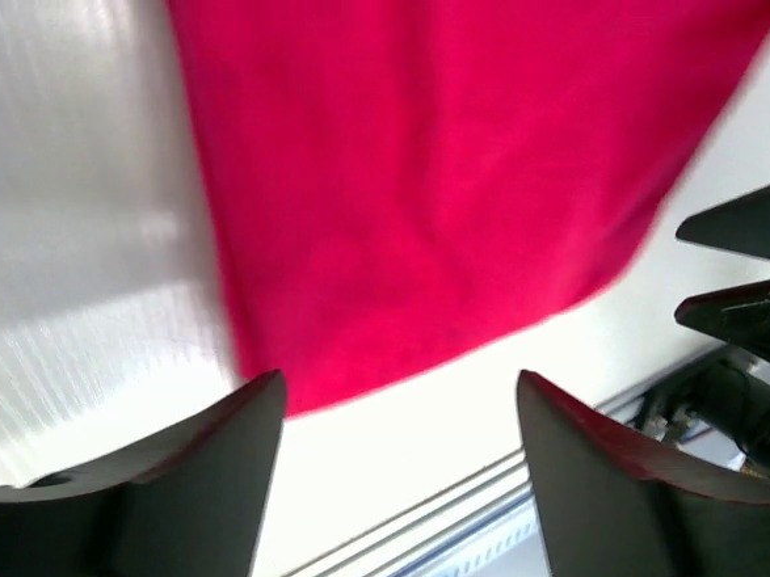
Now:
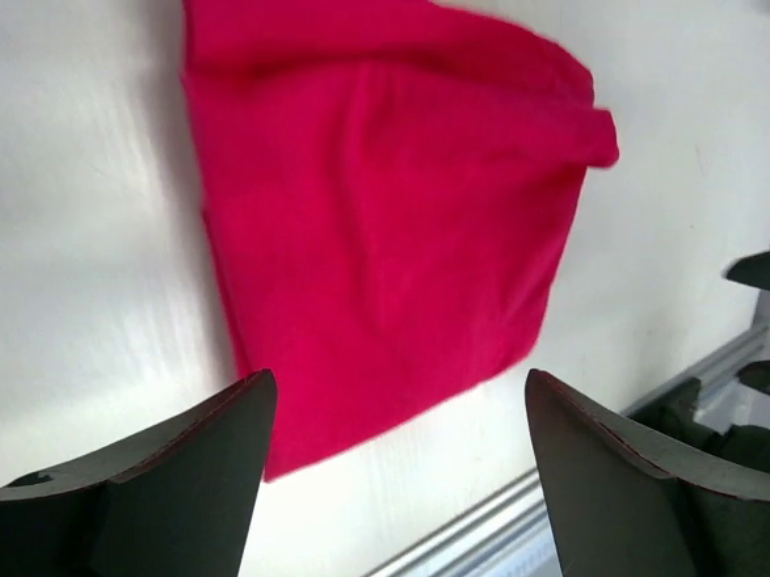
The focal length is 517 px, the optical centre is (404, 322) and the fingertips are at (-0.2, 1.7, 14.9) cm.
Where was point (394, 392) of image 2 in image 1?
[447, 321]
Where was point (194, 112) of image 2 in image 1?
out of view
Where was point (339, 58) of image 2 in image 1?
out of view
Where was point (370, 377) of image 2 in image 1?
[419, 297]
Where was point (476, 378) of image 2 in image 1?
[550, 309]
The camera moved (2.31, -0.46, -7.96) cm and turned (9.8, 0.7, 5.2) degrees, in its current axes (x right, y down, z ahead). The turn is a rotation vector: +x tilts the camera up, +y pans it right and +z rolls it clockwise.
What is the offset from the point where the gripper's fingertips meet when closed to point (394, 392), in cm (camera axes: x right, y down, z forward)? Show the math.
Same point in image 1: (447, 321)
Lens distortion: small
With the camera's turn undone = (447, 321) rotated by (-9.8, -0.7, -5.2) degrees = (445, 406)
Shift in x = 445 - 394 = 51 px
Pixels from centre = 445 - 404 = 41 px
Depth = (focal length * move right - pixels from centre * move ahead) / shift = (517 * 2.31 - 41 * (-7.96)) / 51 = (1194.27 - (-326.36)) / 51 = 1520.63 / 51 = 29.8 cm
Right of the camera = (x - centre x) * depth / focal length = (394 - 404) * 29.8 / 517 = -0.6 cm
Down from the camera = (y - centre y) * depth / focal length = (392 - 322) * 29.8 / 517 = 4.0 cm
Offset = (right, down, depth) - fingertips = (-0.6, 4.0, 29.8) - (-0.2, 1.7, 14.9) = (-0.4, 2.3, 14.9) cm
Between the fingers? no
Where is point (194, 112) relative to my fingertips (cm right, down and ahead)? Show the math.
Same point in image 1: out of view, so can't triangulate
Depth by eye ~ 18.8 cm
Right of the camera ~ -7.7 cm
Down from the camera ~ -7.8 cm
Offset = (right, down, depth) - fingertips = (-7.7, -7.8, 18.8) - (-0.2, 1.7, 14.9) = (-7.5, -9.5, 3.9) cm
Between the fingers? no
